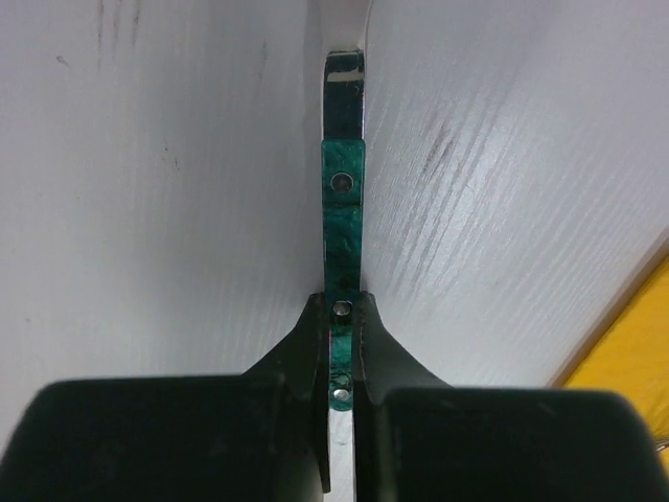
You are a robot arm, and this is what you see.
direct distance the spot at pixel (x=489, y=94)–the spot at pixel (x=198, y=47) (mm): 78
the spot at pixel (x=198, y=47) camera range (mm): 102
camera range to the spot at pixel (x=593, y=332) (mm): 161
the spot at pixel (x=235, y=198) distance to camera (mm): 124
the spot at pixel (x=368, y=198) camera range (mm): 126
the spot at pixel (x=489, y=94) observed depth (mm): 112
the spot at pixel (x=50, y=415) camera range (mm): 33
